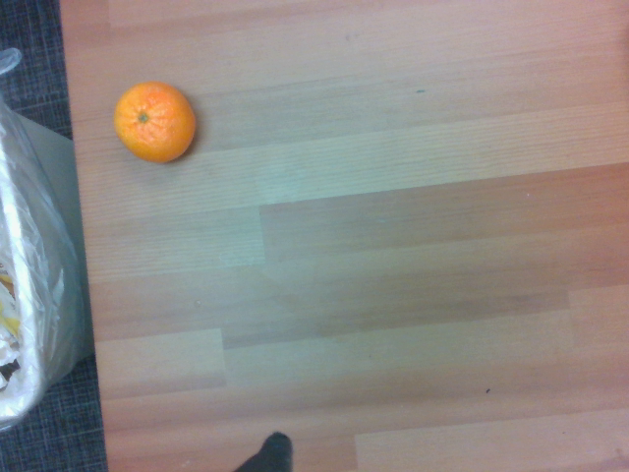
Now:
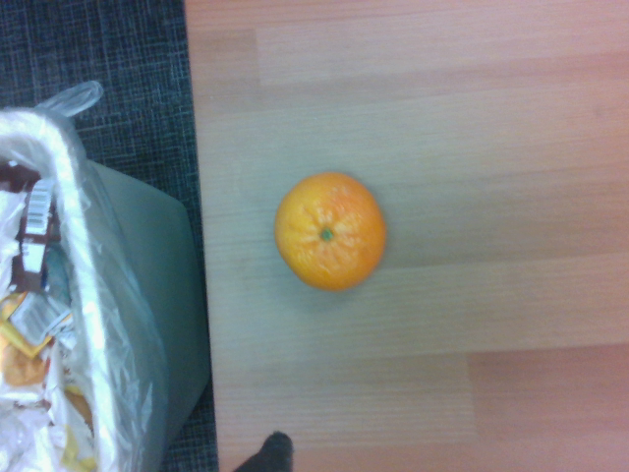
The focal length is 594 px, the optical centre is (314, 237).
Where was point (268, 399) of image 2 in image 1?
[123, 244]
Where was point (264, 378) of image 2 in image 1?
[120, 230]
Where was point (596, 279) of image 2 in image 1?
[344, 152]
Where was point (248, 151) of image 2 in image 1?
[103, 74]
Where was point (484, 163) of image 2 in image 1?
[268, 77]
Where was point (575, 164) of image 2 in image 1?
[330, 75]
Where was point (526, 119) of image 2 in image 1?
[297, 45]
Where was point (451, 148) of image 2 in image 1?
[246, 67]
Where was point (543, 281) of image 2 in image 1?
[309, 155]
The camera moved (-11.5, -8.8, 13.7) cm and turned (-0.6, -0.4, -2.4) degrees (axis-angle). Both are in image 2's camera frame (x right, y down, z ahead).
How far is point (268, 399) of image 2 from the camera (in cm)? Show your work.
Match in image 1: (123, 244)
Lens distortion: small
With the camera's turn undone = (123, 244) rotated by (0.6, 0.4, 2.4) degrees = (128, 230)
Disparity in y = 230 - 399 = -169 px
Pixels from centre = 230 - 237 = -7 px
Depth = (focal length · move down - pixels from centre · move ahead) / disparity = (594 · (-8.8) - (-7) · 13.7) / (-169) = (-5227.2 - (-95.9)) / (-169) = -5131.3 / (-169) = 30.4 cm
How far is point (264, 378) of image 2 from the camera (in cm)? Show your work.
Match in image 1: (120, 230)
Lens distortion: small
With the camera's turn undone = (120, 230) rotated by (0.6, 0.4, 2.4) degrees = (125, 216)
Disparity in y = 216 - 378 = -162 px
Pixels from centre = 216 - 237 = -21 px
Depth = (focal length · move down - pixels from centre · move ahead) / disparity = (594 · (-8.8) - (-21) · 13.7) / (-162) = (-5227.2 - (-287.7)) / (-162) = -4939.5 / (-162) = 30.5 cm
